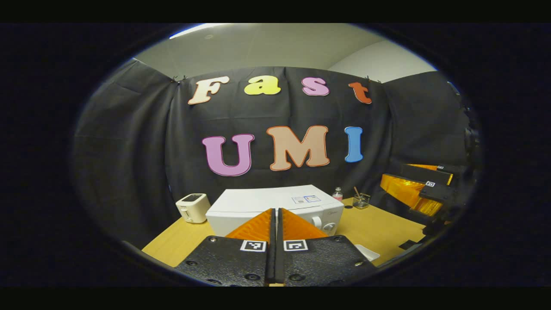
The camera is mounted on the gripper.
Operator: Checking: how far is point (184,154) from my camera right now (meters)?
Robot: 0.713 meters
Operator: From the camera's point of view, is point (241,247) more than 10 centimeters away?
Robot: no
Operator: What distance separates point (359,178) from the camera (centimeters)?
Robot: 80.5 centimeters
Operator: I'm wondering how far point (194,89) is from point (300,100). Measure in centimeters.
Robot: 70.7 centimeters
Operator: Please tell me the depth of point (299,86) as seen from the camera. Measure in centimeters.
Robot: 78.1 centimeters
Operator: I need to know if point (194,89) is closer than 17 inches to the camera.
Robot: no
